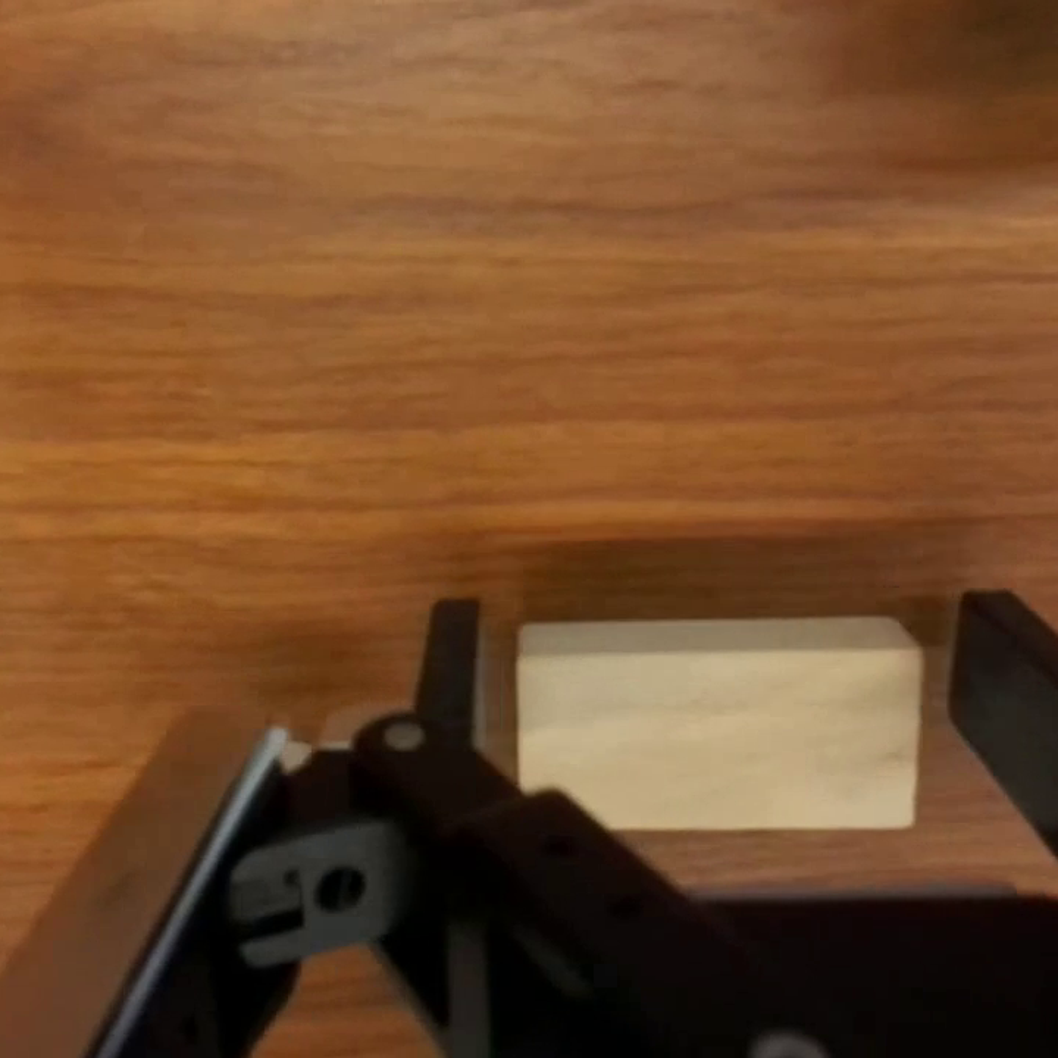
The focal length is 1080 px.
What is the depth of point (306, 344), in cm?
16.8
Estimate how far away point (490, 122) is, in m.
0.160
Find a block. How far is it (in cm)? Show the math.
Position in the image: (713, 725)
Endpoints: (518, 725), (919, 722)
Apparent size = sqrt((919 - 518)^2 + (725 - 722)^2) = 401 px
Physical size ≈ 5.9 cm
Depth = focal length * physical size / apparent size = 1080 * 5.9 / 401 = 15.9 cm
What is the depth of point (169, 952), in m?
0.086
